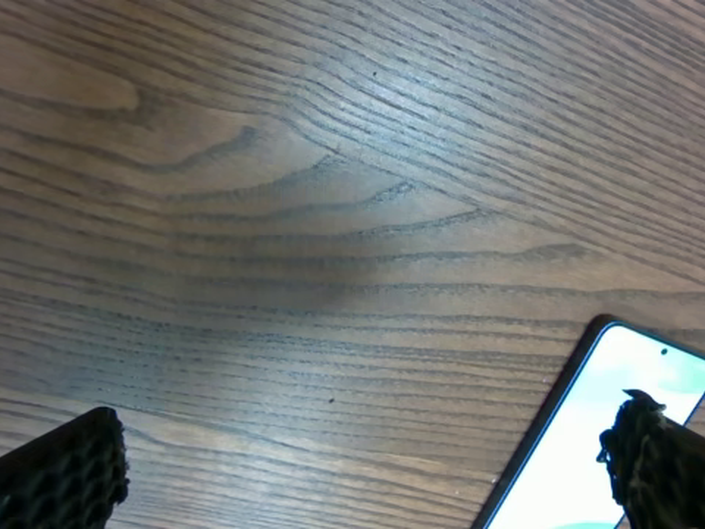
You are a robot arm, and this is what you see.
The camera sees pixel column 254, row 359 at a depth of 7.8 inches.
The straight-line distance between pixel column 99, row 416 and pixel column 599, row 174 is 7.9 inches.
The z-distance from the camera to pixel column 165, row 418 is 7.8 inches.
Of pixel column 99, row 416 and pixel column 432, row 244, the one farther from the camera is pixel column 432, row 244.
